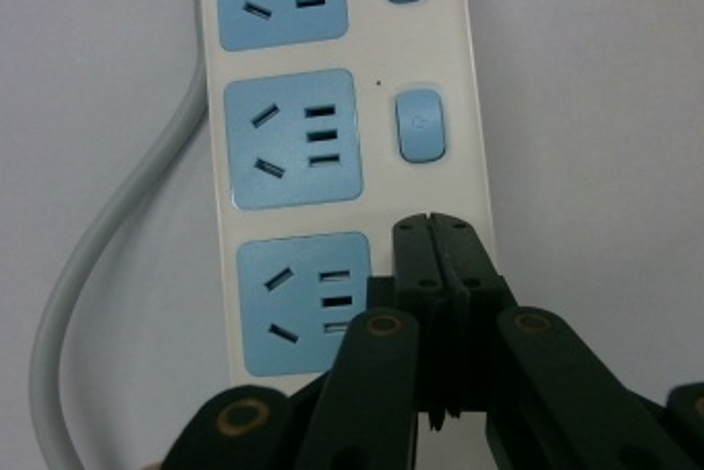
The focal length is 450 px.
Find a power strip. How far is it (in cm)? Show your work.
Position in the image: (348, 143)
Edges: (215, 185), (485, 163)
Apparent size = √((485 - 215)² + (185 - 163)²) = 271 px
Physical size ≈ 7.1 cm
Distance = focal length × physical size / apparent size = 450 × 7.1 / 271 = 11.8 cm
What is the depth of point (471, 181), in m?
0.12
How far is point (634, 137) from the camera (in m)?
0.14
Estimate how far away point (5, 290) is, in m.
0.15
